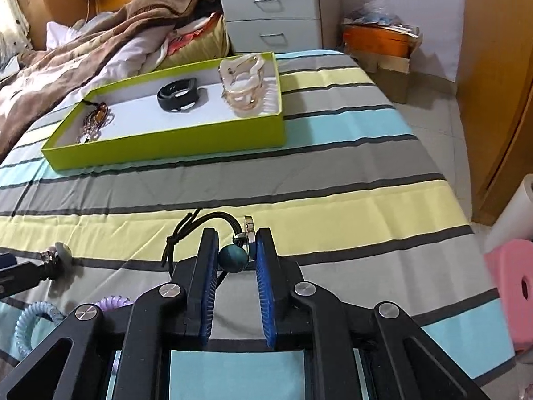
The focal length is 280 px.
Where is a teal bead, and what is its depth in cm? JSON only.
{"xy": [231, 256], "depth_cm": 11.6}
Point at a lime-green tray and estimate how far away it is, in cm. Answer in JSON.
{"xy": [261, 131], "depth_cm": 22.2}
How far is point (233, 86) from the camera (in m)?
0.26
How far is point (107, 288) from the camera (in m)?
0.16
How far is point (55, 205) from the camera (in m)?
0.24
